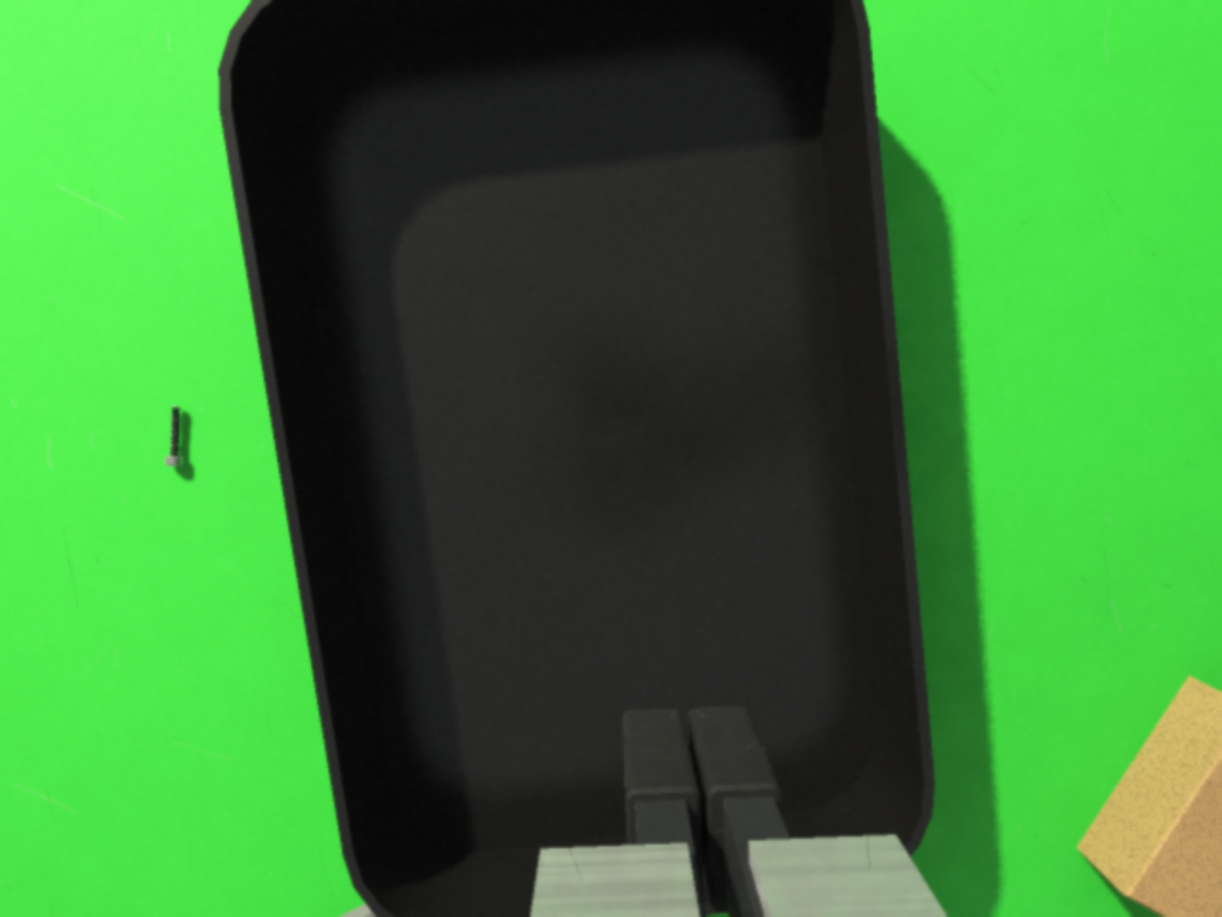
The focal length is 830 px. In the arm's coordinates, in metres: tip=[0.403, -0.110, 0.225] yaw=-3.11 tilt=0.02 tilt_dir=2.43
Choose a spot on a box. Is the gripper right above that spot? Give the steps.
Box: pixel (1169, 812)
Spot straight below the gripper: (640, 557)
Error right in the image: about 0.169 m
Error up in the image: about -0.088 m
Image right, in the arm's axes = (cos(yaw), sin(yaw)) = (cos(-3.11), sin(-3.11)) = (-1.000, -0.032)
Image up, in the arm's axes = (-sin(yaw), cos(yaw)) = (0.032, -1.000)
Move = error right * image right + error up * image up = 0.169 * (-1.000, -0.032) + (-0.088) * (0.032, -1.000) = (-0.172, 0.083) m
New position = tip + move = (0.403, -0.110) + (-0.172, 0.083) = (0.231, -0.027) m
Distance to move = sqrt((-0.172)^2 + 0.083^2) = 0.191 m
Lined up (within 0.02 m)? 0.191 >= 0.02, so no
